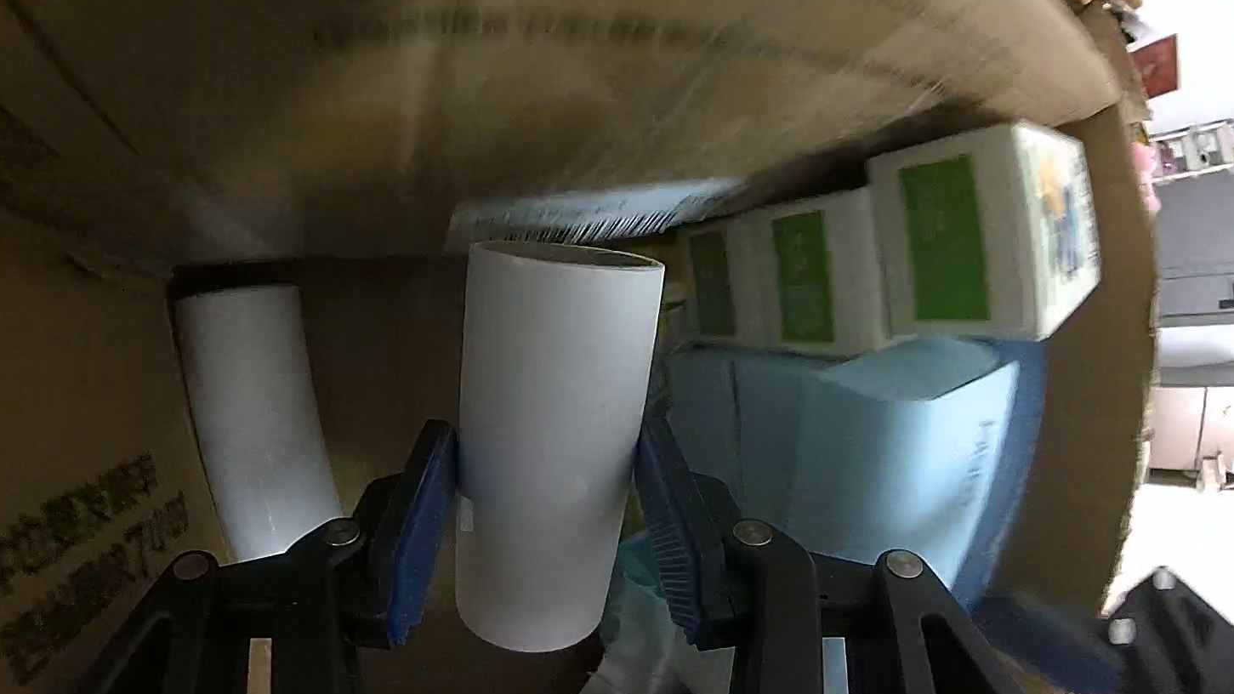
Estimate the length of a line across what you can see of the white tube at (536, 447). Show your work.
Real size ~ 3.7 cm
Opposite edges: (458, 442), (633, 455)
Size in pixels = sqrt((633 - 458)**2 + (455 - 442)**2) = 175 px
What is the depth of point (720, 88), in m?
0.067
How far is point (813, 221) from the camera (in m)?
0.121
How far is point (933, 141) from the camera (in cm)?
8.9
